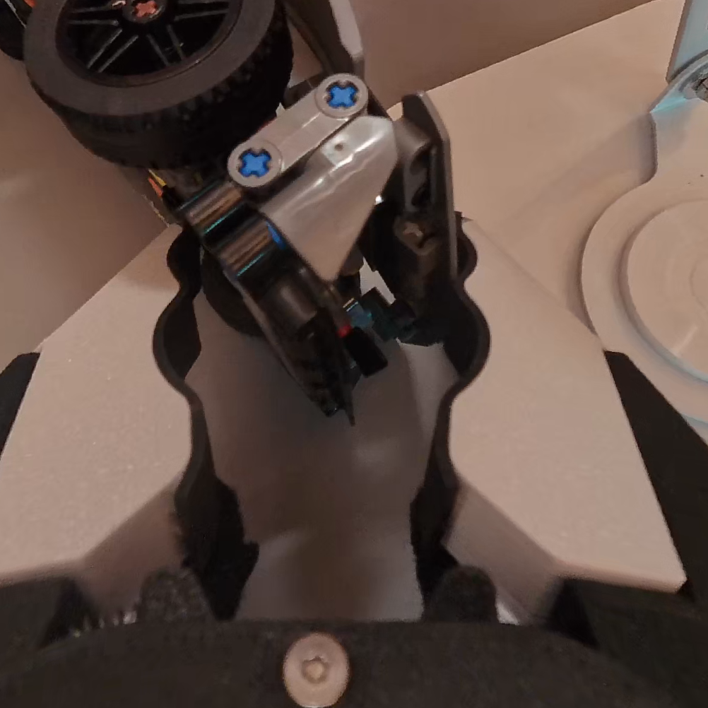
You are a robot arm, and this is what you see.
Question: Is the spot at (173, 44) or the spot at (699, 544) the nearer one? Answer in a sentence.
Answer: The spot at (699, 544) sits closer.

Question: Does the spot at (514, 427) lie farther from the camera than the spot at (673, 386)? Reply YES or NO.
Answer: NO

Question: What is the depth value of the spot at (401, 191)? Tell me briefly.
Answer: Somewhere near 3.9 inches.

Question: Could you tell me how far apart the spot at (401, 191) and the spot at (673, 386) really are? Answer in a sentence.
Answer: My estimate is 4.9 inches.

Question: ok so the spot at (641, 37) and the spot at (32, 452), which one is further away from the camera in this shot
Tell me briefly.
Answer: the spot at (641, 37)

